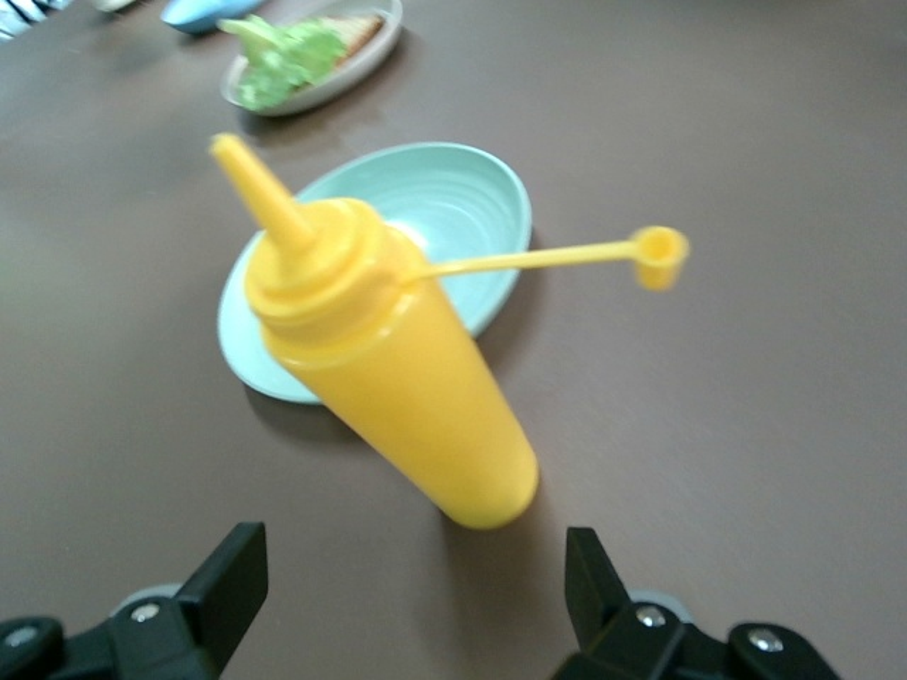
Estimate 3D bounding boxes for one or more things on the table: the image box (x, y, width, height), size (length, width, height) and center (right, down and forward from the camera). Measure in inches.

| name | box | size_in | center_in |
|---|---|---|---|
| yellow squeeze bottle | [211, 135, 328, 393] | [1.5, 1.2, 6.8] | [-0.3, 0.8, 6.6] |

